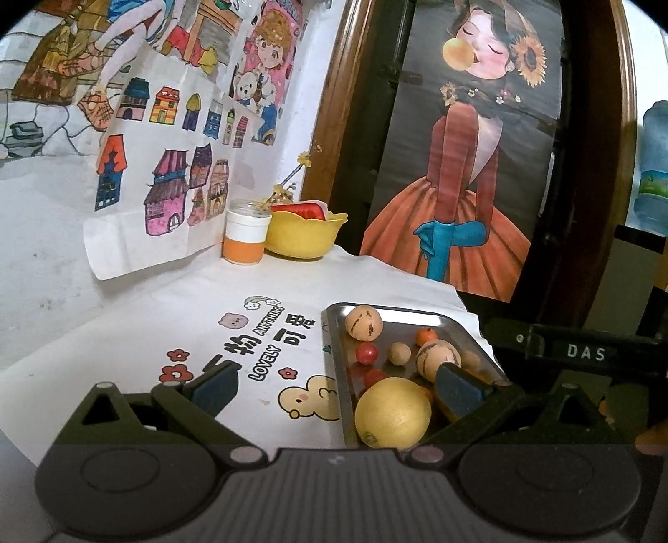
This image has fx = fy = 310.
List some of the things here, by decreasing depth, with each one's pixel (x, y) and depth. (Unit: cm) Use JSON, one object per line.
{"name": "woman painting poster", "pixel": [446, 226], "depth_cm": 96.1}
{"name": "yellow round fruit", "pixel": [458, 53], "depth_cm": 75.7}
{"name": "yellow plastic basin", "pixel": [289, 234], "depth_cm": 59.0}
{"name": "yellow flower sprig", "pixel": [282, 193], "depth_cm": 58.1}
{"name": "white and orange jar", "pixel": [245, 235], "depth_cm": 52.1}
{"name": "metal tray", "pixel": [400, 324], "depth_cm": 44.0}
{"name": "small brown round fruit", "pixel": [424, 335], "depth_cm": 38.0}
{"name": "yellow round fruit", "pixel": [364, 323], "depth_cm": 36.4}
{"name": "small brown round fruit", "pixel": [399, 353], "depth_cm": 33.0}
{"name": "red cherry tomato", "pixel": [366, 353], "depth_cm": 32.1}
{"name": "yellow round fruit", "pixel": [433, 353], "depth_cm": 30.5}
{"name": "red cherry tomato", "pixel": [372, 376], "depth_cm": 27.8}
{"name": "yellow round fruit", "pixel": [395, 412], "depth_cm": 19.8}

